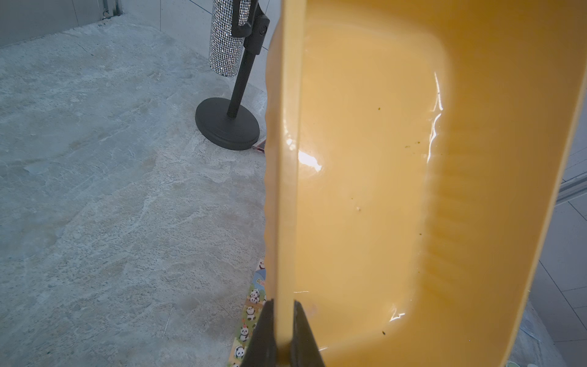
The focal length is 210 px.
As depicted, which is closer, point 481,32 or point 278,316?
point 278,316

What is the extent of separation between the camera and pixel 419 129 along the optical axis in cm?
16.2

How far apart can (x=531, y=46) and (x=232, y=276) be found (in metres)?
0.289

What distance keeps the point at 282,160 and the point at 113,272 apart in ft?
0.692

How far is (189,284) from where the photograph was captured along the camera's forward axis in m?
0.206

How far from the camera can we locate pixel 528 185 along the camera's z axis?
0.441ft

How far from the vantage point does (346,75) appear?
13.7cm

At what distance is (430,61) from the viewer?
153 millimetres

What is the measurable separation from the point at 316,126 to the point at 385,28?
7.9 centimetres

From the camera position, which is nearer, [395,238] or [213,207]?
[395,238]

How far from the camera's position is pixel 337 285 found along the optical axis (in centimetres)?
15.8

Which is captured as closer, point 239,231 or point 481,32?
point 481,32

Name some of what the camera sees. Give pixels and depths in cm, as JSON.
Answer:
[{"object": "storage box", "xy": [381, 190], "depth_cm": 15.9}]

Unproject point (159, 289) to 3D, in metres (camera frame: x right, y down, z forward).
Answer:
(-0.120, 0.088, 0.194)

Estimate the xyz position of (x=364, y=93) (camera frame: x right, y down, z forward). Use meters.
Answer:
(0.054, -0.063, 0.142)

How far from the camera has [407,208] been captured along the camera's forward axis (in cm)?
17.1

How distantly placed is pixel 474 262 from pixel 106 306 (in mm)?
298

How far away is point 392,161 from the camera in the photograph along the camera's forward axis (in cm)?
15.8
